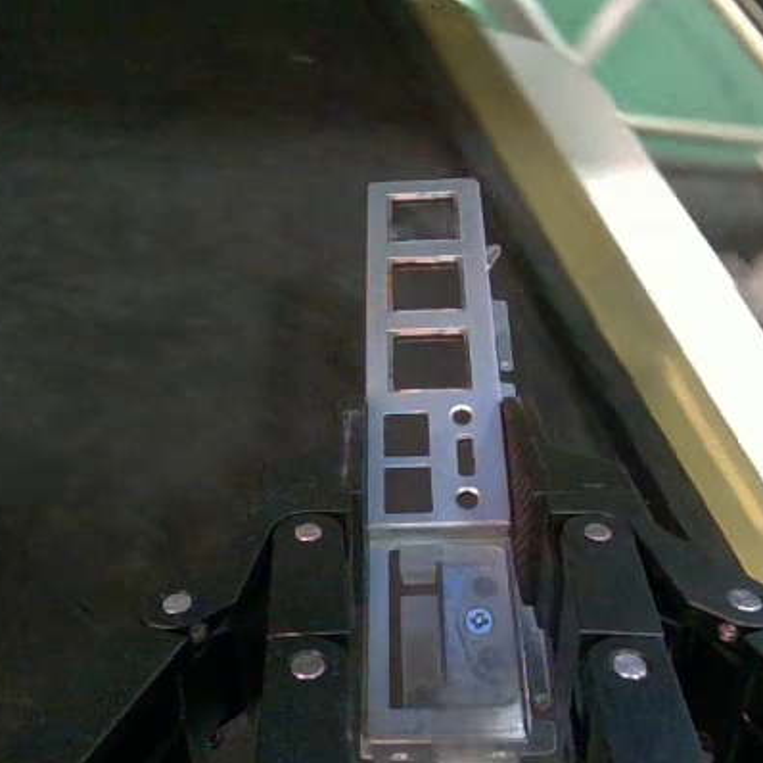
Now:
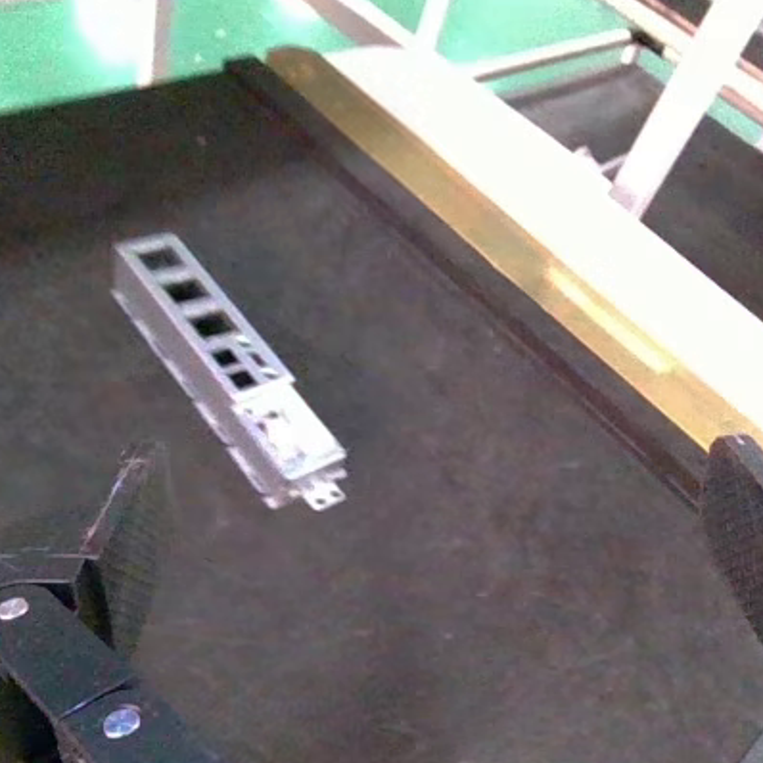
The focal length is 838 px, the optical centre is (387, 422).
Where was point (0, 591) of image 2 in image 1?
on the gripper
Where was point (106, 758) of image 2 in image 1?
on the gripper
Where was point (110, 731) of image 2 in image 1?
on the gripper
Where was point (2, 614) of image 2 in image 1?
on the gripper
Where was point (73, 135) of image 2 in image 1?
out of view
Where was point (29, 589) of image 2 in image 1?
on the gripper
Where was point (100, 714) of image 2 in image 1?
on the gripper
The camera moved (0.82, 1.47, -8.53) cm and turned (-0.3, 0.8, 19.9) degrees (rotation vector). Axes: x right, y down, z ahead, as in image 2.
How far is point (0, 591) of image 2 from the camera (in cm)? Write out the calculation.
Same point in image 1: it moves with the camera, so can't triangulate
Estimated depth ~ 10.8 cm
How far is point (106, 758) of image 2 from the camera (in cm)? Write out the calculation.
Same point in image 1: it moves with the camera, so can't triangulate
Estimated depth ~ 8.1 cm
